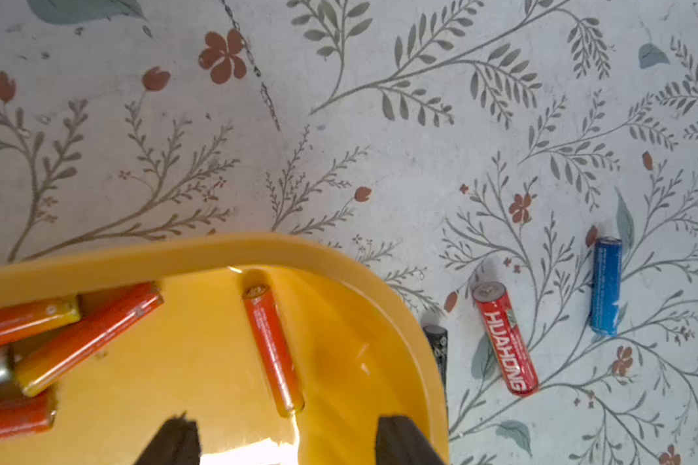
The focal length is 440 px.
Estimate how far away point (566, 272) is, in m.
0.203
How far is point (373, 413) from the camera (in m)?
0.133
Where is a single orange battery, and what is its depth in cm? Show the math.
Location: (273, 347)
Edges: (254, 285), (293, 415)
Apparent size = √((293 − 254)² + (415 − 285)²) = 136 px
Physical size ≈ 4.7 cm
Distance = focal length × physical size / apparent size = 440 × 4.7 / 136 = 15.2 cm
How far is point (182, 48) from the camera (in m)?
0.142
